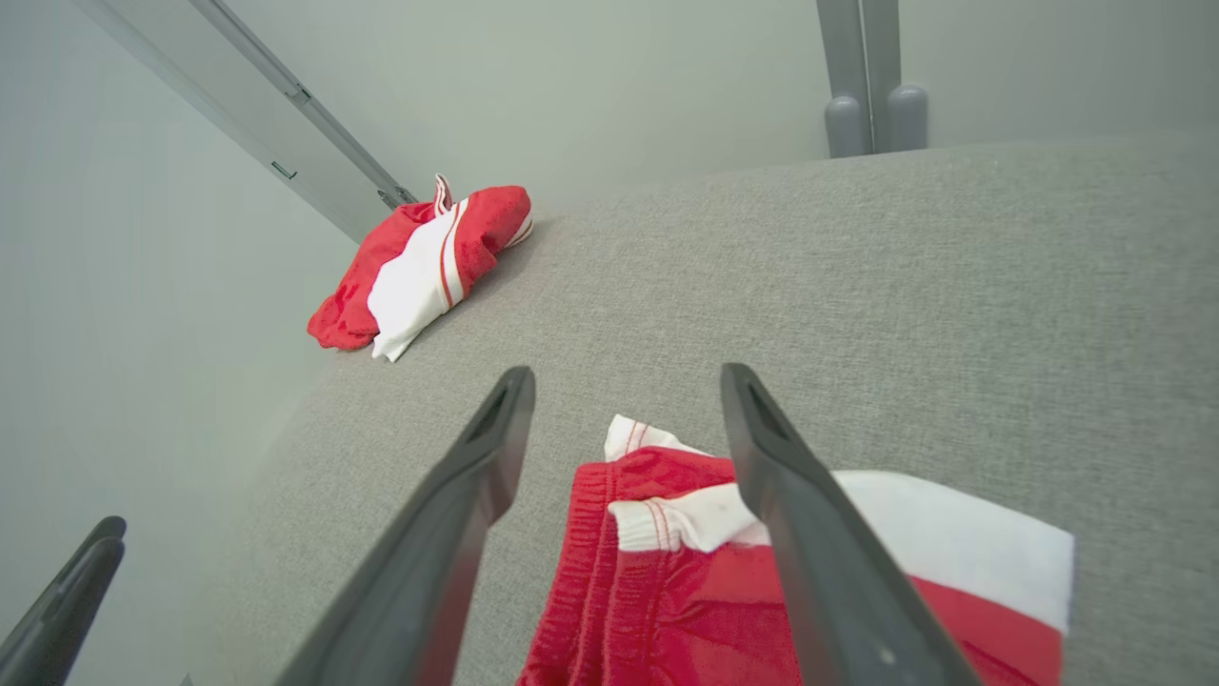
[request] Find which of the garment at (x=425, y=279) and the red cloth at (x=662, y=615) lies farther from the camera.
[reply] The garment, by depth.
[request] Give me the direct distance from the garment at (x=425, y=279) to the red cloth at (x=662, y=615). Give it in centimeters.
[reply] Straight line: 31.2 centimeters.
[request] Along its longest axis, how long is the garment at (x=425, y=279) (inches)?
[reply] around 6.8 inches
